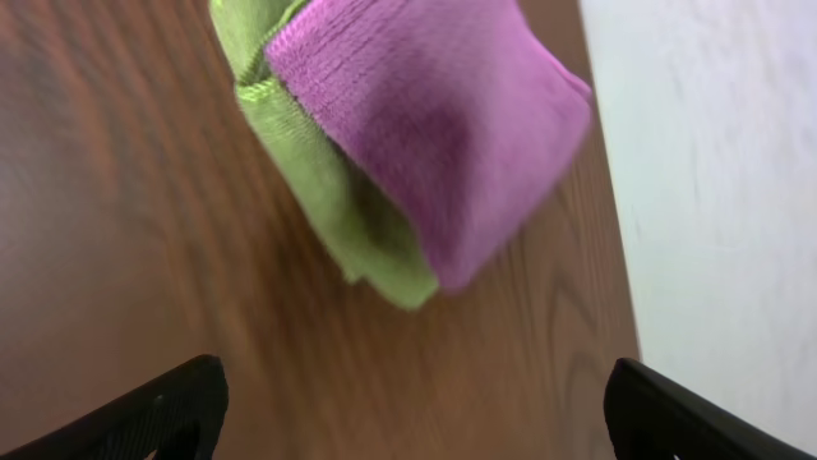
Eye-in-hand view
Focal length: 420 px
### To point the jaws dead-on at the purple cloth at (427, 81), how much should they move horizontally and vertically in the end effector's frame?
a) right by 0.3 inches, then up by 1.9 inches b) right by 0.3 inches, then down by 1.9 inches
a)

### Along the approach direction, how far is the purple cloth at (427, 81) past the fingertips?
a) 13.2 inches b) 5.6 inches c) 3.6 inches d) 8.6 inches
b)

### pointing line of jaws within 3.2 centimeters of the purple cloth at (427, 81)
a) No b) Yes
a)

